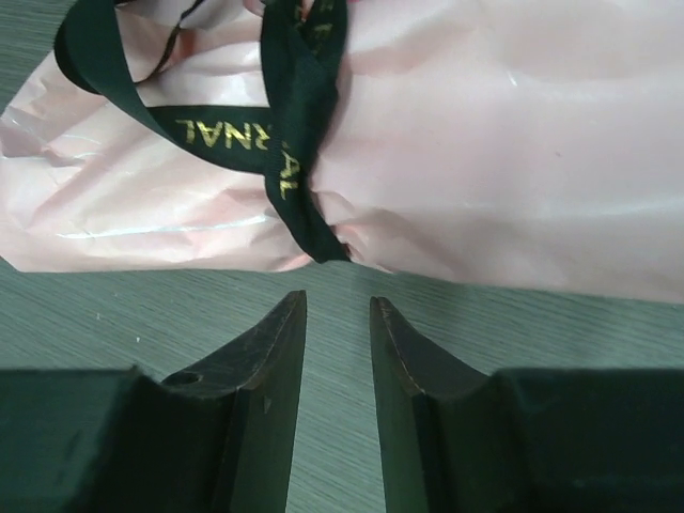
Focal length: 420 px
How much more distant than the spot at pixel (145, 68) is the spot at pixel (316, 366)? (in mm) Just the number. 50
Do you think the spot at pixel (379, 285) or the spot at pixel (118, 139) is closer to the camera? spot at pixel (118, 139)
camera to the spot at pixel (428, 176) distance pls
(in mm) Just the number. 138
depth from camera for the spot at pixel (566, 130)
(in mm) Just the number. 115
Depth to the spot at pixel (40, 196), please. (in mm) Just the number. 177
